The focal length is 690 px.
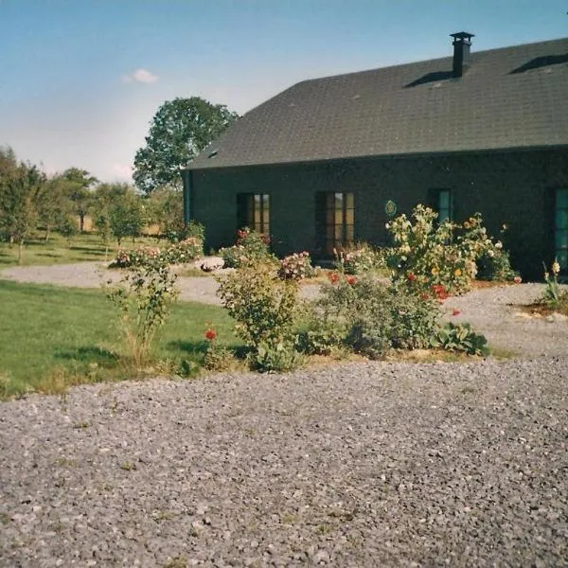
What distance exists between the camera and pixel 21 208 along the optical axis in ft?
68.7

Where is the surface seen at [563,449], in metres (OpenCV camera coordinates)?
(2.04, 1.21, 5.06)

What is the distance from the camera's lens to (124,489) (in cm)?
432

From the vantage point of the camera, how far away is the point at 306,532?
3.76 m

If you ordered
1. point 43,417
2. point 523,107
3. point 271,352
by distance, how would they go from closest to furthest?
1. point 43,417
2. point 271,352
3. point 523,107

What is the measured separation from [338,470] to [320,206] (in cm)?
1599

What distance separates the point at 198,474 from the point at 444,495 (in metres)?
1.59

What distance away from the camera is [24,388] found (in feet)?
21.7

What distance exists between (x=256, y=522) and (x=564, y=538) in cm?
166

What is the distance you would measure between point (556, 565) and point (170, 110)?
50341 millimetres

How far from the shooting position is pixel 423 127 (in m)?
18.5

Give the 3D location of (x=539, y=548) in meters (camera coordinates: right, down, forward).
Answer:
(1.31, 1.36, 3.56)

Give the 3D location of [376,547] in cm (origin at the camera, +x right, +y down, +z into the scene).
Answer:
(48, 137, 360)

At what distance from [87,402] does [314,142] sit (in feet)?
51.3

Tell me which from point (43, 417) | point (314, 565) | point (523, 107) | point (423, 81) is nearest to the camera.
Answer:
point (314, 565)

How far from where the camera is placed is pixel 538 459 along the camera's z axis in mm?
4852

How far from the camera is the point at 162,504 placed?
4.12m

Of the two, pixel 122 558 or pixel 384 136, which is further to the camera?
pixel 384 136

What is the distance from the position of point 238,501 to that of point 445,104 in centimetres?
1673

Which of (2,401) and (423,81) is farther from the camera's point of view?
(423,81)

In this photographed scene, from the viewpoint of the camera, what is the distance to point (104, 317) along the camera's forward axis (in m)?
11.2

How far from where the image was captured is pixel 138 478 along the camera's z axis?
4.52 metres

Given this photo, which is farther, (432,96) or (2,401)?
(432,96)
